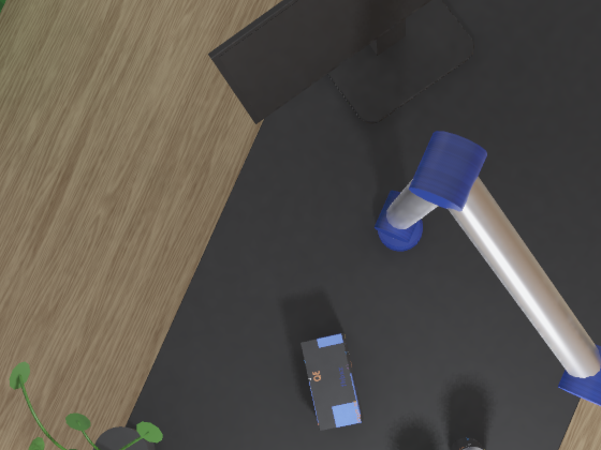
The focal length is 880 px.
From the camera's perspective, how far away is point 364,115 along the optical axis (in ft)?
4.715

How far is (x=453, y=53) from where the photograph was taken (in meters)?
1.434

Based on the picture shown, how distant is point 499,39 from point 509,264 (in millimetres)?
671

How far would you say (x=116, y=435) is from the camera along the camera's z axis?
1341 mm

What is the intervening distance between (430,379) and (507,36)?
0.564 m

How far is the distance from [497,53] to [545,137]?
0.158 metres

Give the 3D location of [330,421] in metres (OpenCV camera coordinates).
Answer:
(0.044, 0.295, 1.313)

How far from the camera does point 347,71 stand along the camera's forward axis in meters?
1.450

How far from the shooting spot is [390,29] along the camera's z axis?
1.337m

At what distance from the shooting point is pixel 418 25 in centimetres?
144.7

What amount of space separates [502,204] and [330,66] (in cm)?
35.2

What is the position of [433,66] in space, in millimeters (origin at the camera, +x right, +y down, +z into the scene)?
(214, -255, 1435)

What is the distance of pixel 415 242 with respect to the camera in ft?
4.522

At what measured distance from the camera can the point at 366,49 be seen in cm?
145.1

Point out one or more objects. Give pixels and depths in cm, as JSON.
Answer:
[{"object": "box", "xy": [332, 381], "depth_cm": 132.1}]
